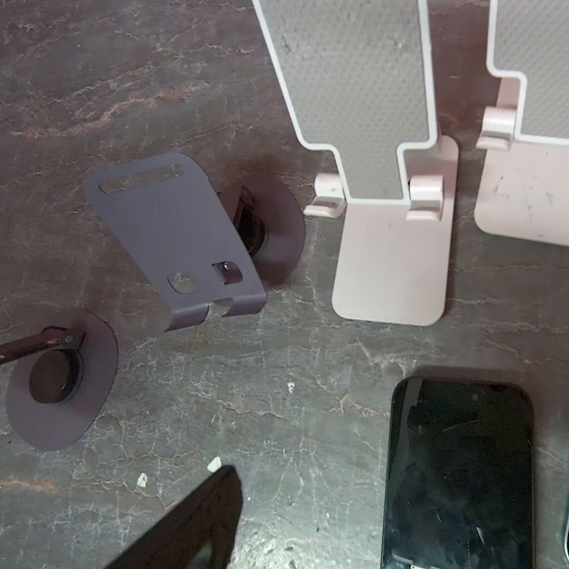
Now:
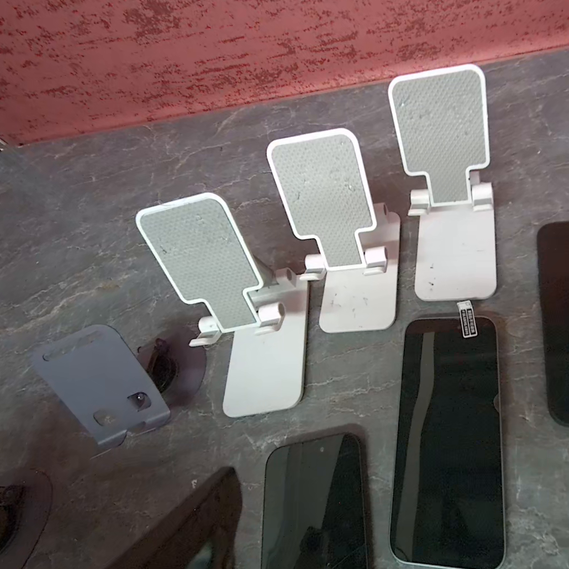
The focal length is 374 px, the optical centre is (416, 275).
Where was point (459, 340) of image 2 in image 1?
out of view
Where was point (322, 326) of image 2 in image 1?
[478, 220]
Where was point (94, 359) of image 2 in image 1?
[170, 205]
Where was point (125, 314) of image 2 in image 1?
[195, 141]
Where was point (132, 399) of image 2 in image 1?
[218, 267]
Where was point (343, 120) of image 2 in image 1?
out of view
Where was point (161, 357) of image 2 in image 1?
[247, 213]
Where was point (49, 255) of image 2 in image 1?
[93, 38]
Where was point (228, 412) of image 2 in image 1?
[338, 309]
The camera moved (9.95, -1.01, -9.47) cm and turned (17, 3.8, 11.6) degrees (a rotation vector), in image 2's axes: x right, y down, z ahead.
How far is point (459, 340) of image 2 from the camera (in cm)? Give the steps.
Same point in image 1: out of view, so can't triangulate
Estimated depth ≈ 27.6 cm
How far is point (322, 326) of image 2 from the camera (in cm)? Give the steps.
Same point in image 1: (478, 220)
Lens distortion: small
Without the rotation = (478, 220) rotated by (-17, -3.8, -11.6) degrees = (452, 322)
Parallax in x = 452 − 322 = 130 px
Pixels from centre = 452 − 416 = 36 px
Depth = (focal length × move right − pixels from centre × move ahead) / parallax = (374 × 9.95 − 36 × (-9.47)) / 130 = (3721.3 − (-340.92)) / 130 = 4062.22 / 130 = 31.2 cm
